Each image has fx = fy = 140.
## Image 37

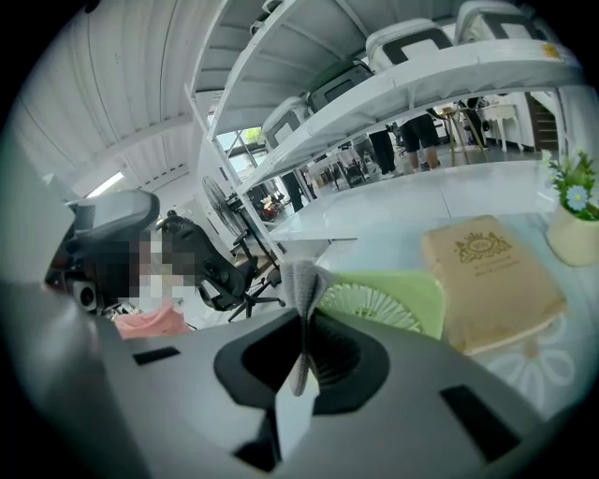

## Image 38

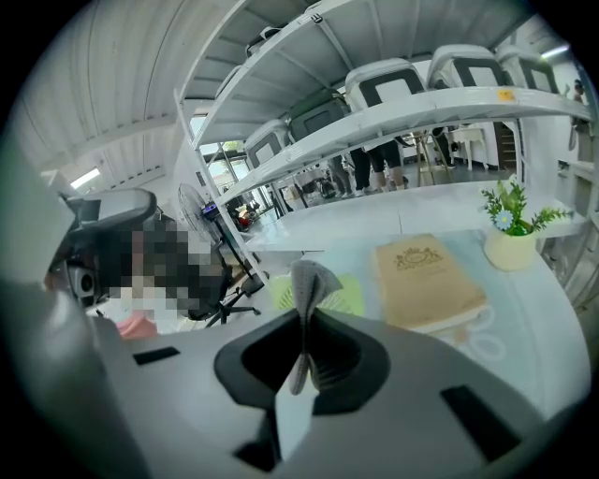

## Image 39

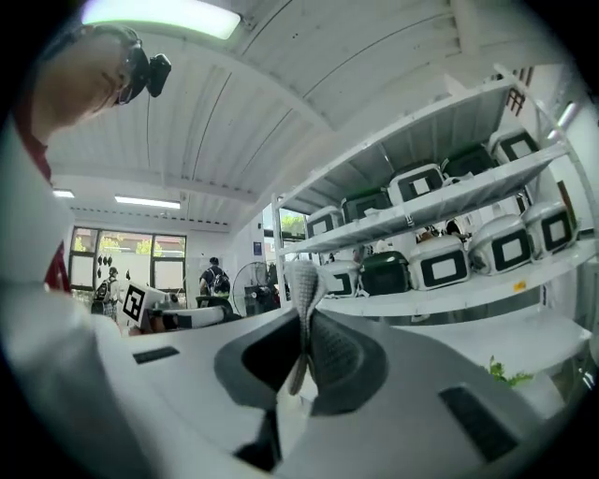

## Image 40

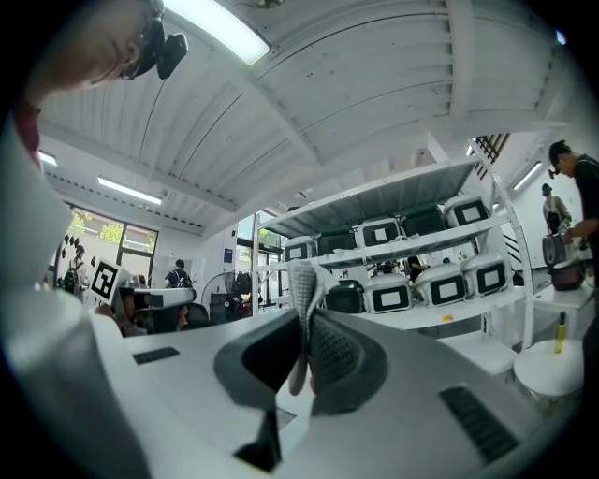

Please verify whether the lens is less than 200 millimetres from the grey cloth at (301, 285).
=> Yes
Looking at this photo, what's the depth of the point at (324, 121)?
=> The depth is 1362 millimetres.
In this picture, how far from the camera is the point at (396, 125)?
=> Somewhere near 1311 millimetres.
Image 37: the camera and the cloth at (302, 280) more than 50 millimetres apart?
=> Yes
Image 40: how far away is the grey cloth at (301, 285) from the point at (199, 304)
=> roughly 1272 millimetres
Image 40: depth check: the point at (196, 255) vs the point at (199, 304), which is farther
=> the point at (196, 255)
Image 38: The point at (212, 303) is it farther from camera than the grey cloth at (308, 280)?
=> Yes
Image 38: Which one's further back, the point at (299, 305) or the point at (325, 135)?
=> The point at (325, 135), I'd say.
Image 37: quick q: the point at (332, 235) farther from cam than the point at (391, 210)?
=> Yes
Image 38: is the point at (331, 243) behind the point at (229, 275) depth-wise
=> No
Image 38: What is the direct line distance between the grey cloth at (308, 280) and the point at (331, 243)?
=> Estimated: 462 millimetres.
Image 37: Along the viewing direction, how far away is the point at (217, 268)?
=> About 954 millimetres.
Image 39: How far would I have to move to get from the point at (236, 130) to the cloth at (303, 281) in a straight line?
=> ~2074 millimetres
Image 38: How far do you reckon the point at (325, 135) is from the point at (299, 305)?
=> It comes to 452 millimetres.
